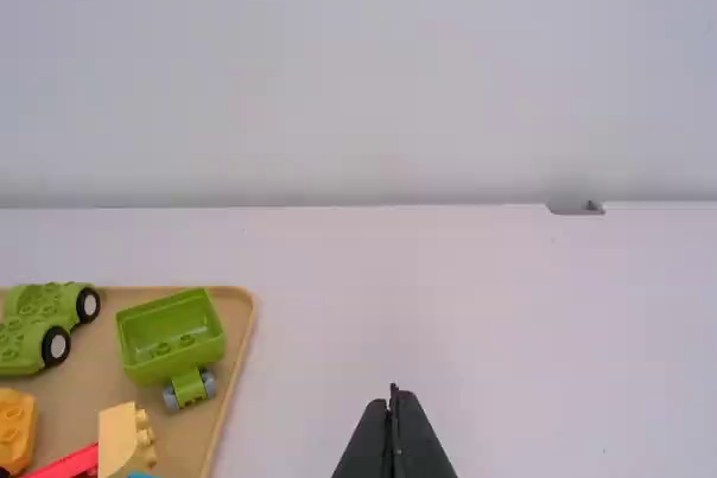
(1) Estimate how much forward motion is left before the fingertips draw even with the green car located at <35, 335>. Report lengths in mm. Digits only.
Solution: 200
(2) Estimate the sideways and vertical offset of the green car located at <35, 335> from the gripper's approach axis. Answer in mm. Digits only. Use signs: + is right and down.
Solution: -256, 126
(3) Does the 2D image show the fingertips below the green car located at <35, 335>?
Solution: yes
